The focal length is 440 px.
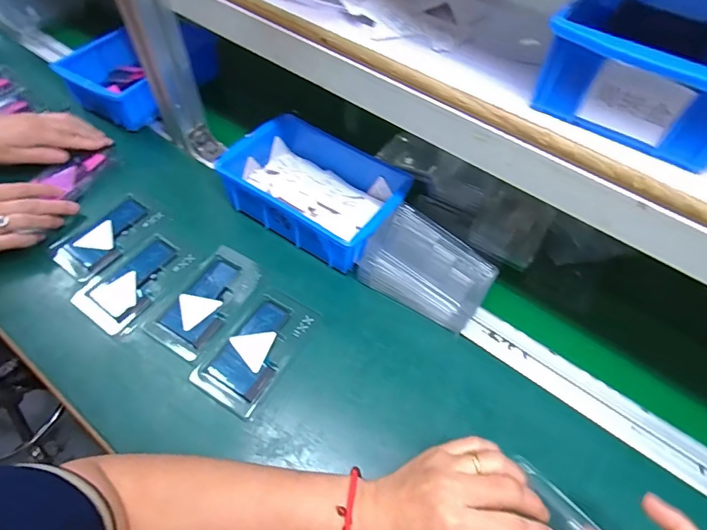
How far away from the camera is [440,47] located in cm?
36.4

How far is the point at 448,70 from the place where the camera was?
0.353 meters

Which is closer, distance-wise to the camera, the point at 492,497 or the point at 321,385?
the point at 492,497

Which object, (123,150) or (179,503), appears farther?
(123,150)

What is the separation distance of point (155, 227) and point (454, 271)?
0.353m

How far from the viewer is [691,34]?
0.362m

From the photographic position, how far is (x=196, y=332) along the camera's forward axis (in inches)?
17.97

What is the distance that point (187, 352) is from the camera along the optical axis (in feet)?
1.450

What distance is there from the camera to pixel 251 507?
321 mm

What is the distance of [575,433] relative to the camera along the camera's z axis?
42.3 centimetres

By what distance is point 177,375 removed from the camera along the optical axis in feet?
1.409

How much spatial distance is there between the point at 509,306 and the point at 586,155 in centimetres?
43.3

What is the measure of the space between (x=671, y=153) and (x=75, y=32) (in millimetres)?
902

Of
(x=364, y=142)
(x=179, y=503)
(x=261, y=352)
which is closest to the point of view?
(x=179, y=503)

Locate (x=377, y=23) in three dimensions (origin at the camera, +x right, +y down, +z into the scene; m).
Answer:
(0.020, -0.202, 0.371)

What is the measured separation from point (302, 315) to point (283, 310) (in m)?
0.022

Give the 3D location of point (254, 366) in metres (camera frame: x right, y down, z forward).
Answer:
(-0.098, 0.100, 0.437)

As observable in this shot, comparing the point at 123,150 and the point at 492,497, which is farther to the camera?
the point at 123,150

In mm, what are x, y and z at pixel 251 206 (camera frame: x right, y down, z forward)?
(-118, -68, 515)

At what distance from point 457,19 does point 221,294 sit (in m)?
0.355

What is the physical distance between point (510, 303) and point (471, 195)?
253mm

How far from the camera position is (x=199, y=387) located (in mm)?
426

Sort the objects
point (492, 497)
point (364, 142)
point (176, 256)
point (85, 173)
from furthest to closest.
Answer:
point (364, 142)
point (85, 173)
point (176, 256)
point (492, 497)
